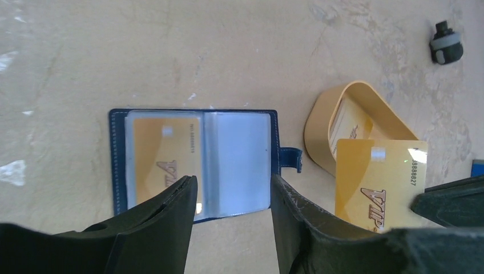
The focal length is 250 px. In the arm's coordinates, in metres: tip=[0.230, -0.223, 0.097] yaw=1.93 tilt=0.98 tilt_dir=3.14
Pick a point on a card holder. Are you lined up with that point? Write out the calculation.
Card holder: pixel (232, 145)
Going straight down, the gripper lands at: (192, 171)
Error right in the image: about 0.033 m
Error up in the image: about 0.024 m
Image right, in the arm's axes = (cos(yaw), sin(yaw)) = (cos(1.93), sin(1.93)) = (-0.352, 0.936)
Image up, in the arm's axes = (-sin(yaw), cos(yaw)) = (-0.936, -0.352)
Move = error right * image right + error up * image up = 0.033 * (-0.352, 0.936) + 0.024 * (-0.936, -0.352) = (-0.034, 0.022) m
Goal = tip + move = (0.230, -0.223) + (-0.034, 0.022) = (0.196, -0.201) m
Distance to move = sqrt((-0.034)^2 + 0.022^2) = 0.040 m
Lined up (within 0.02 m)? 0.040 >= 0.02, so no
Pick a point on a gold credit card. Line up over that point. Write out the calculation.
Gold credit card: pixel (380, 165)
Going straight down, the gripper lands at: (192, 171)
Error right in the image: about 0.091 m
Error up in the image: about 0.009 m
Image right, in the arm's axes = (cos(yaw), sin(yaw)) = (cos(1.93), sin(1.93)) = (-0.352, 0.936)
Image up, in the arm's axes = (-sin(yaw), cos(yaw)) = (-0.936, -0.352)
Move = error right * image right + error up * image up = 0.091 * (-0.352, 0.936) + 0.009 * (-0.936, -0.352) = (-0.040, 0.082) m
Goal = tip + move = (0.230, -0.223) + (-0.040, 0.082) = (0.190, -0.141) m
Distance to move = sqrt((-0.040)^2 + 0.082^2) = 0.091 m
Lined up already (within 0.02 m)? 0.091 >= 0.02, so no
